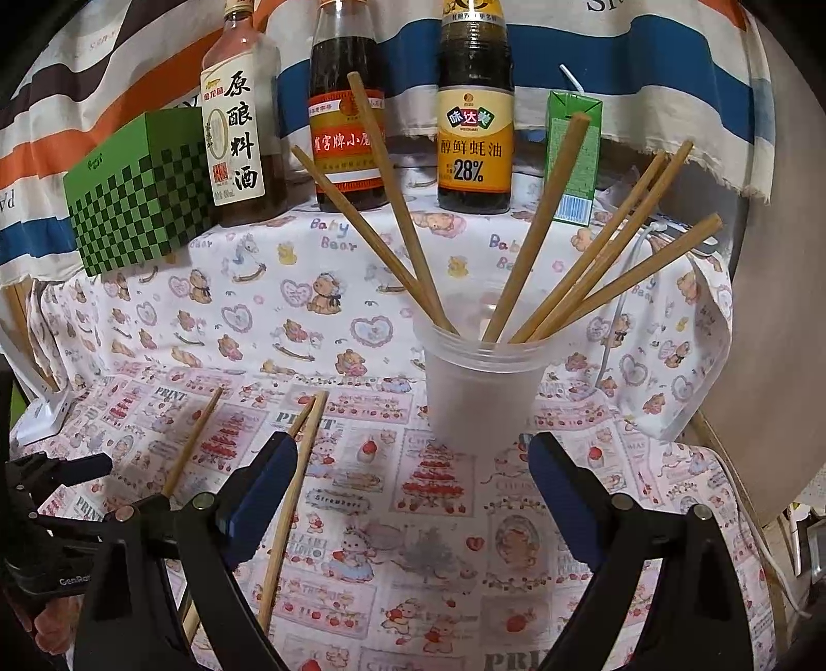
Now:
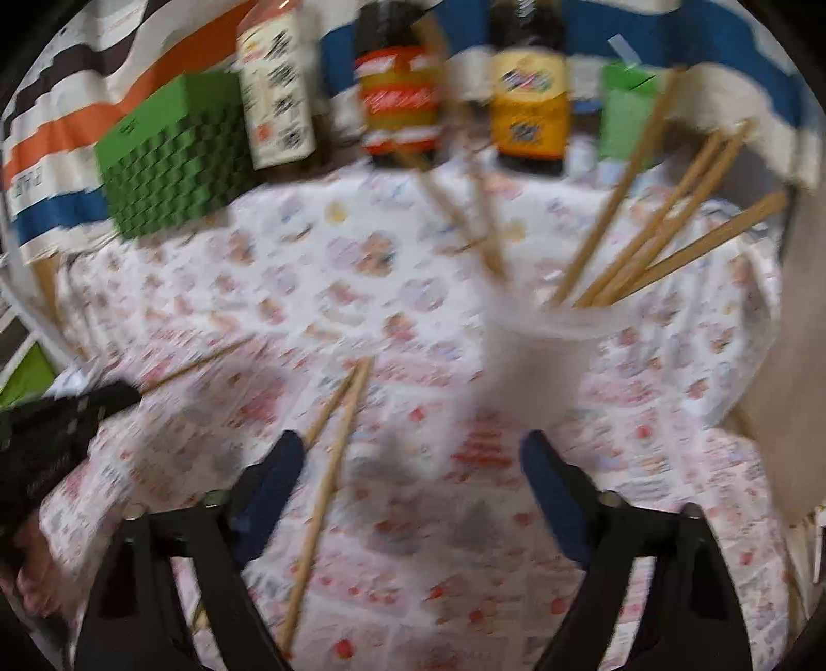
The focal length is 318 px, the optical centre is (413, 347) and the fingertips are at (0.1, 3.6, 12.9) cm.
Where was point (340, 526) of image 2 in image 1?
[299, 555]
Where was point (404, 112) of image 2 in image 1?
[350, 153]
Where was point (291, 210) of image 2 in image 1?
[246, 250]
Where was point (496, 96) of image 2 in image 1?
[440, 134]
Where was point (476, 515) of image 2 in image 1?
[429, 542]
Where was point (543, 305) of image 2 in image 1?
[481, 342]
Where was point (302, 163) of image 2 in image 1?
[257, 202]
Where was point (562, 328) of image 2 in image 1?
[499, 363]
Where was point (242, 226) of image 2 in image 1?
[200, 265]
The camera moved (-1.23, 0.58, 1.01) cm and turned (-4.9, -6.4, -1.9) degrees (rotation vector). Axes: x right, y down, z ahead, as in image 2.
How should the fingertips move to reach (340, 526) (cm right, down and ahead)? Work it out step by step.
Match in image 1: (299, 555)
Lens distortion: too large to triangulate
Estimated depth ≈ 16.1 cm
Right of the camera ≈ -4.3 cm
Down from the camera ≈ 10.4 cm
From the fingertips = (right, down, depth) - fingertips = (-4.3, 10.4, 16.1) - (0.1, 3.6, 12.9) = (-4.4, 6.8, 3.2) cm
Would closing now pinch that exact spot? no
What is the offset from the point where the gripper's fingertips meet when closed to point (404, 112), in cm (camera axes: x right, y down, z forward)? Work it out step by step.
Match in image 1: (350, 153)
Lens distortion: too large to triangulate
Estimated depth ≈ 18.7 cm
Right of the camera ≈ -0.7 cm
Down from the camera ≈ -17.4 cm
From the fingertips = (right, down, depth) - fingertips = (-0.7, -17.4, 18.7) - (0.1, 3.6, 12.9) = (-0.8, -21.0, 5.8) cm
Would closing now pinch that exact spot? no
